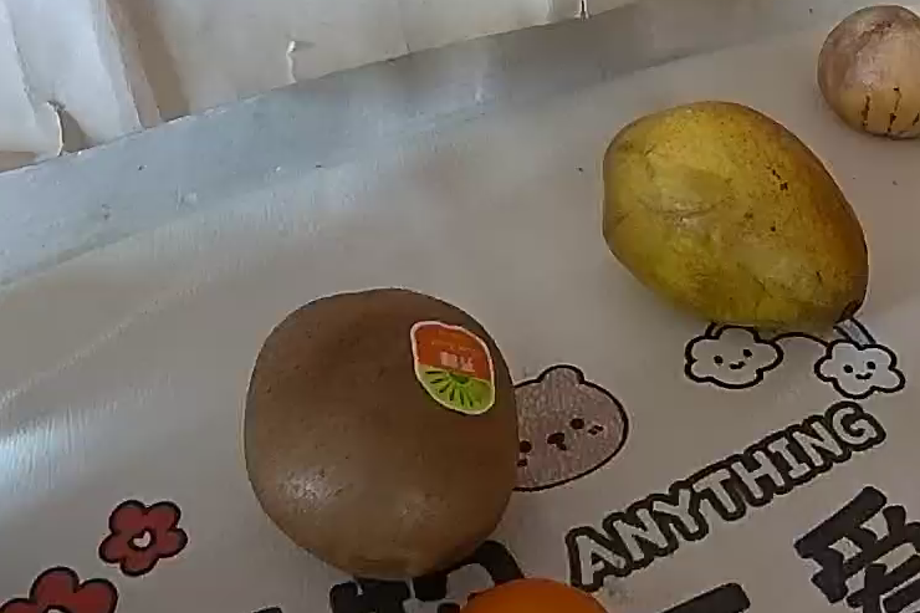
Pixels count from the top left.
Question: Shove the pale nut-like ball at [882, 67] toward the brown kiwi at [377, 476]: does it go left or right in this picture?
A) right B) left
Answer: B) left

Question: If the image were rotated 180 degrees, which side of the brown kiwi would the pale nut-like ball be on, right or left?
A) right B) left
Answer: B) left

Question: Would `dist(the pale nut-like ball) < dist(the brown kiwi)` evaluate to true, with dist measured from the camera?
A) yes B) no
Answer: B) no

Question: Cutting a taut straight cable from the camera to each object, which object, the brown kiwi or the pale nut-like ball, gets the shorter cable?
A) the brown kiwi B) the pale nut-like ball
Answer: A) the brown kiwi

